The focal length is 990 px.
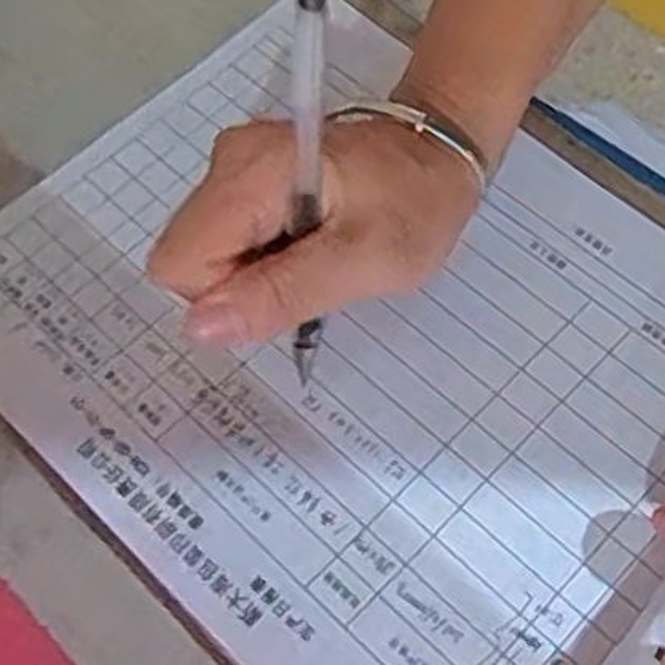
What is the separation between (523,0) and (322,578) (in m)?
0.21

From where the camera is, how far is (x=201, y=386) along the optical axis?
363 millimetres

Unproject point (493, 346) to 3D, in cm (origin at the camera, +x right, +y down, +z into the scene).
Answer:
(5.8, 0.5, 34.6)

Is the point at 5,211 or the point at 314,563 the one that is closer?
the point at 314,563

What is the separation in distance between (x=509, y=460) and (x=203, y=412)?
0.358 ft

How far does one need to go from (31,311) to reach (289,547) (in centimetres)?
13.8

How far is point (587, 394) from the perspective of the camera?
33.2 cm

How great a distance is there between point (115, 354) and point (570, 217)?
0.17 meters

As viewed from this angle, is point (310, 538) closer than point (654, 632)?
No

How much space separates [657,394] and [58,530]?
20.9cm

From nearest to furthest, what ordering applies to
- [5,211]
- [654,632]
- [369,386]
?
[654,632], [369,386], [5,211]

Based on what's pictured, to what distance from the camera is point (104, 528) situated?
0.35 m

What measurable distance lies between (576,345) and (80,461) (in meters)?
0.17

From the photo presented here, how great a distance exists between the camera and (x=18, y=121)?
0.44 metres

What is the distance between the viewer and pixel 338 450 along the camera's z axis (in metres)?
0.34

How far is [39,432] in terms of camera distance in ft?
1.19

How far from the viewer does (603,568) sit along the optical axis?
11.90 inches

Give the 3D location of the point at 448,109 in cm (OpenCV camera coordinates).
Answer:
(4.1, -7.6, 33.7)

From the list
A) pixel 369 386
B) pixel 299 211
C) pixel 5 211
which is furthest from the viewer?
pixel 5 211

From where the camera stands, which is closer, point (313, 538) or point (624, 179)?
point (313, 538)

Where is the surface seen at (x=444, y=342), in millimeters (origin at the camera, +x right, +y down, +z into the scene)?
(41, 3, 351)

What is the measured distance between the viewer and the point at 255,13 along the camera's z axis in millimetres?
445

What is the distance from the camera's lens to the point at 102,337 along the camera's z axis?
1.246 feet
